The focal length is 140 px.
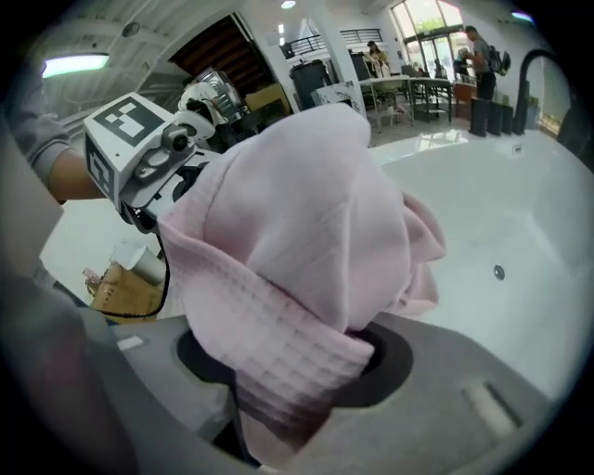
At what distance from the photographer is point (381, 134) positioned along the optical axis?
1.589m

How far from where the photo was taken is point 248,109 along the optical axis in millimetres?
1599

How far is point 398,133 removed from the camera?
1.459m
